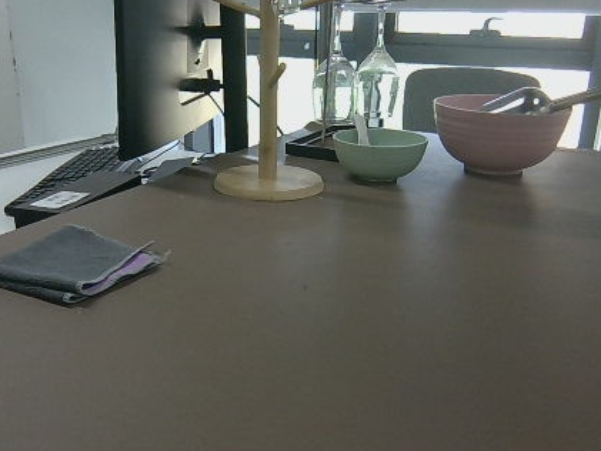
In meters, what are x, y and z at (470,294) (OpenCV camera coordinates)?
(0.148, 0.061, 0.585)

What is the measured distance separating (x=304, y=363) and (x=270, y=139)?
0.476 m

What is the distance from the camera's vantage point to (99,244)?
64.3 cm

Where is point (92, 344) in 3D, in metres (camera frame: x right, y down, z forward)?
(-0.153, 0.088, 0.479)

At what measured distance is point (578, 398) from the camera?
17.02 inches

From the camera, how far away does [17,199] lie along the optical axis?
1.124 m

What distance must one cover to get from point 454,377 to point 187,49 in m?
0.803

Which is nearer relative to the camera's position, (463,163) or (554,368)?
(554,368)

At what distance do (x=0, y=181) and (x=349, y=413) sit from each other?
3.613 feet

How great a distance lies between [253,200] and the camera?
0.840 meters

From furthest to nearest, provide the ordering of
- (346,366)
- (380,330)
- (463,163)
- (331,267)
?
(463,163) → (331,267) → (380,330) → (346,366)

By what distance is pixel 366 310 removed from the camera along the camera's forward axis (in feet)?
1.796

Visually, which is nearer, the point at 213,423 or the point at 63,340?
the point at 213,423

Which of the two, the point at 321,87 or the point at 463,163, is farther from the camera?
the point at 321,87

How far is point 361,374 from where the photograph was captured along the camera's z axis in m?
0.452

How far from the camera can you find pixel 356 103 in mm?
1182

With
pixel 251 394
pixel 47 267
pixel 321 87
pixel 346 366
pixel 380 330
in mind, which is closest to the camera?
pixel 251 394

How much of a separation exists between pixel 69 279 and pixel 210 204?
288 mm

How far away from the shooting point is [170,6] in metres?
1.004

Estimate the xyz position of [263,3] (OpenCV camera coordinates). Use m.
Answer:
(-0.045, -0.264, 0.804)

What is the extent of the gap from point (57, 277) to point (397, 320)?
28.9 cm

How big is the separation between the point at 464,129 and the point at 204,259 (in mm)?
474

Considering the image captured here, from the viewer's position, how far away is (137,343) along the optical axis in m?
0.483
